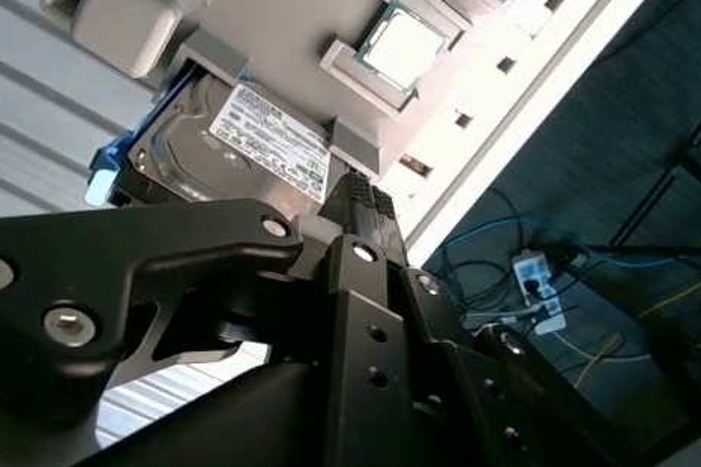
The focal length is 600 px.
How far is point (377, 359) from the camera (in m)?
0.089
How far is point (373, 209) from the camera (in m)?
0.156
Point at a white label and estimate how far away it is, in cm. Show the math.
Position in the image: (248, 123)
Opposite edges: (224, 107), (328, 173)
Apparent size = √((328 - 224)² + (173 - 107)²) = 123 px
Physical size ≈ 6.2 cm
Distance from the camera = focal length · physical size / apparent size = 600 · 6.2 / 123 = 30.2 cm
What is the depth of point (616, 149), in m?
1.205
